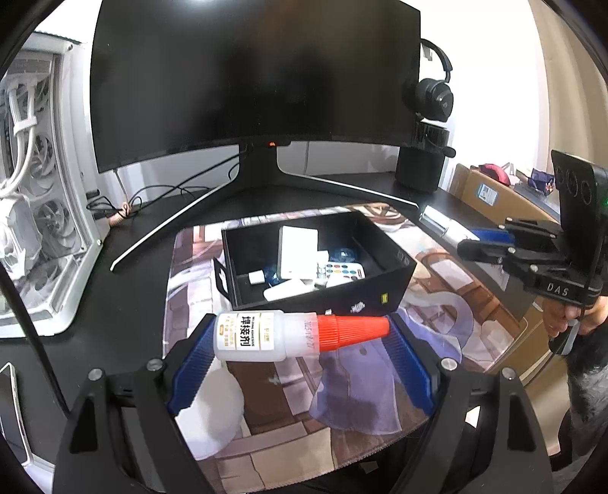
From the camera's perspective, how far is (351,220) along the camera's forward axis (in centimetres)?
29.8

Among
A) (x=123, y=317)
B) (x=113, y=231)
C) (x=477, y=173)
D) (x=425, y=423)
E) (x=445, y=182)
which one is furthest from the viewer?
(x=445, y=182)

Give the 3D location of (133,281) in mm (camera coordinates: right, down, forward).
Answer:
(-242, 42, 270)

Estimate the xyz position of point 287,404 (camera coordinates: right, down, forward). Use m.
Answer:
(-0.013, 0.128, 0.166)

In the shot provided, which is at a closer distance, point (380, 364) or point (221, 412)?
point (221, 412)

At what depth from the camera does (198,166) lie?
1.724 ft

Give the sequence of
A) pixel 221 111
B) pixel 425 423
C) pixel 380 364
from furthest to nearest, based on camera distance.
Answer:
pixel 221 111 → pixel 380 364 → pixel 425 423

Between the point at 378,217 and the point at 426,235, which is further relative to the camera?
the point at 378,217

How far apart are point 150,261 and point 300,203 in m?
0.31

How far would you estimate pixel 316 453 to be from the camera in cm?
13.1

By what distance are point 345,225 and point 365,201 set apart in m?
0.23

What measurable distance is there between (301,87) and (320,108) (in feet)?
0.17

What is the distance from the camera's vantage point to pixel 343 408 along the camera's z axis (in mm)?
163

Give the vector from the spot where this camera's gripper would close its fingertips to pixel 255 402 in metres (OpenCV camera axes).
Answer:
(-0.040, 0.092, 0.036)

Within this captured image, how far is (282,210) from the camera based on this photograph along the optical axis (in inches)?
17.50

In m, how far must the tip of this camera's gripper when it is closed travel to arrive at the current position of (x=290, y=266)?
0.12

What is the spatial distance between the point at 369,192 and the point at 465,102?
49.4cm

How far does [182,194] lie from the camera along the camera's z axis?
51.6 centimetres

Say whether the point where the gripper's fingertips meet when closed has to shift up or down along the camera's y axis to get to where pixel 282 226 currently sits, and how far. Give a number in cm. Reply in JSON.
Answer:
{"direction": "up", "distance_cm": 6.4}

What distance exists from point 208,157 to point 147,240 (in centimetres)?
28.8

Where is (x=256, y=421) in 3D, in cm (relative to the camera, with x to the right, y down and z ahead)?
(-3.8, 13.8, 15.1)

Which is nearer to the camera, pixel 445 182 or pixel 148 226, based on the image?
pixel 148 226

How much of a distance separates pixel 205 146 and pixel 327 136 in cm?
20.8

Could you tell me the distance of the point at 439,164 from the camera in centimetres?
52.6

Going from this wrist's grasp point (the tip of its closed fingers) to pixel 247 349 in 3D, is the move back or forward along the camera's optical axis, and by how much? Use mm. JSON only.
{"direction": "back", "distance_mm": 34}

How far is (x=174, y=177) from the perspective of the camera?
0.52 metres

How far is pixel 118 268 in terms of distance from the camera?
28.7cm
